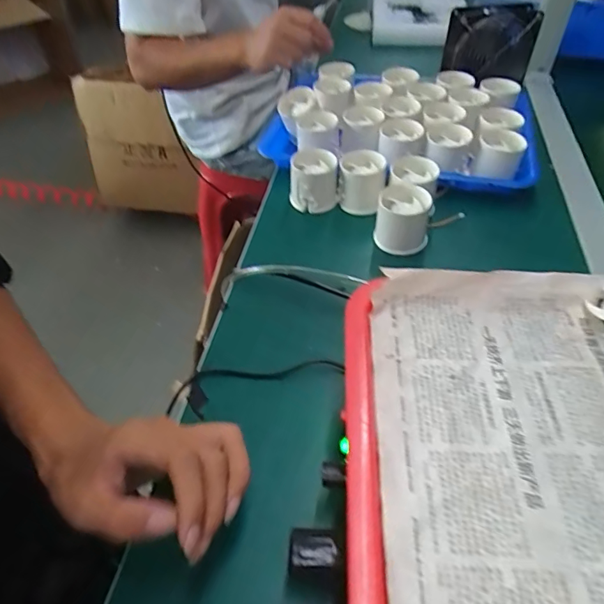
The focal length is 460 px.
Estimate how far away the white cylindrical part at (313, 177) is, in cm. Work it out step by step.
Edge pixels: (313, 148), (313, 214)
Physical size ≈ 7.8 cm
Size in pixels = 214 - 148 = 66 px
Distance from the camera = focal length × physical size / size in pixels = 460 × 7.8 / 66 = 54.4 cm
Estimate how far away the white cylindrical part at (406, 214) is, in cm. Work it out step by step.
Edge pixels: (402, 182), (402, 256)
Physical size ≈ 7.7 cm
Size in pixels = 256 - 182 = 74 px
Distance from the camera = focal length × physical size / size in pixels = 460 × 7.7 / 74 = 47.9 cm
